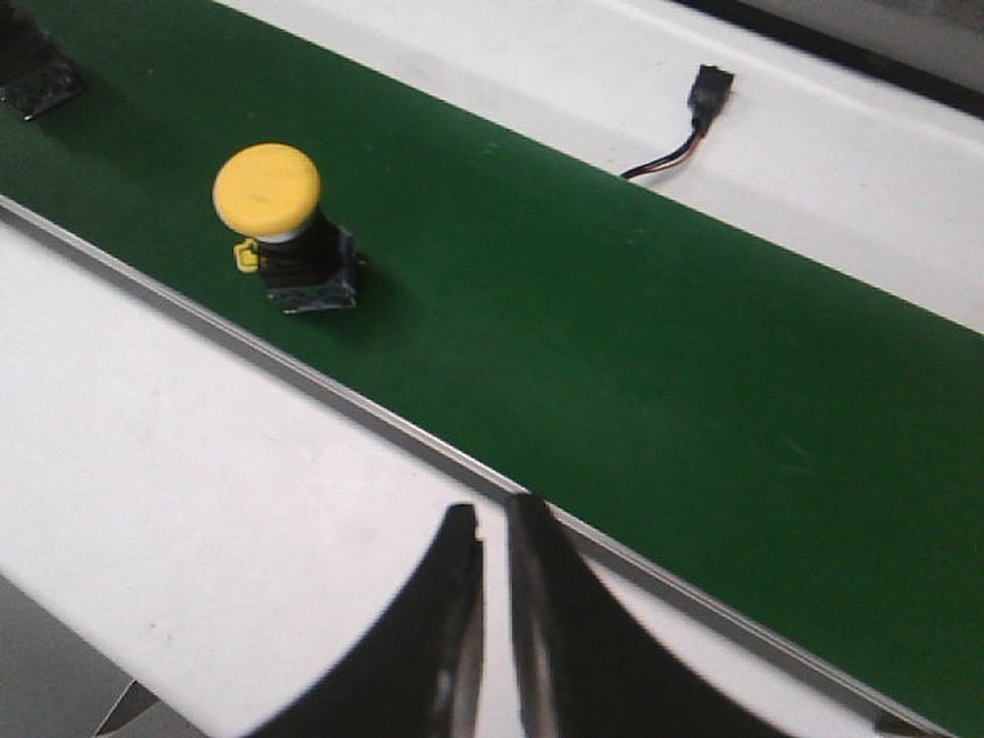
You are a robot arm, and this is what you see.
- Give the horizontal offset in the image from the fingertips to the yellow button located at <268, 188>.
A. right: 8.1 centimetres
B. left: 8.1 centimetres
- B
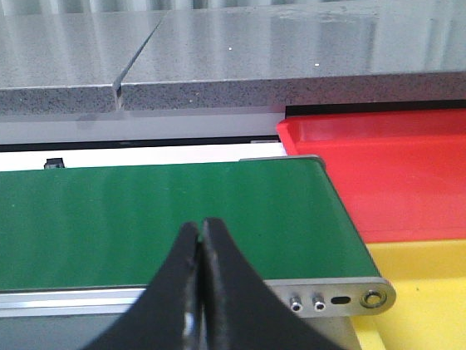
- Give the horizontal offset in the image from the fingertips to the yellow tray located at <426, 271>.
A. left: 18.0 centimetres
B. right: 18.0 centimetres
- B
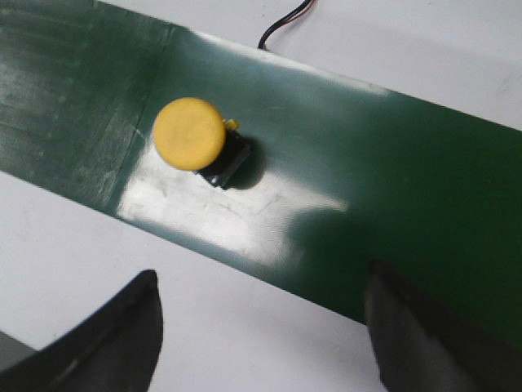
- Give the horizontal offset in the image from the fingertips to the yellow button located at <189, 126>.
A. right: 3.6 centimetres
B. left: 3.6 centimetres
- B
